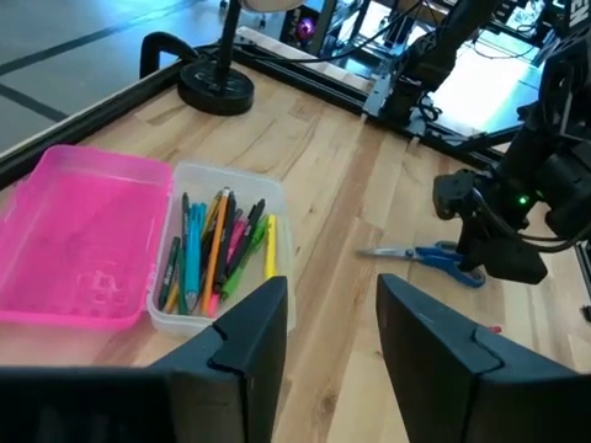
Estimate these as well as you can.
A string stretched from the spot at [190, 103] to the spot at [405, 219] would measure 37.8 cm.
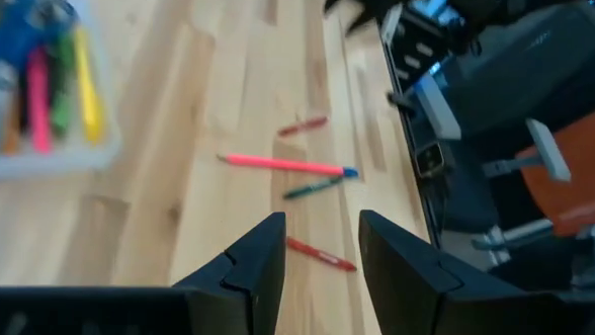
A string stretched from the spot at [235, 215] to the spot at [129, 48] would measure 22.8 cm.
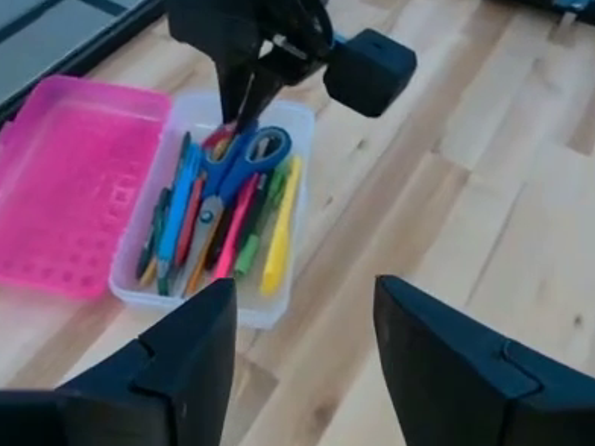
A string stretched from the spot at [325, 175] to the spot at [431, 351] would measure 38.7 cm.
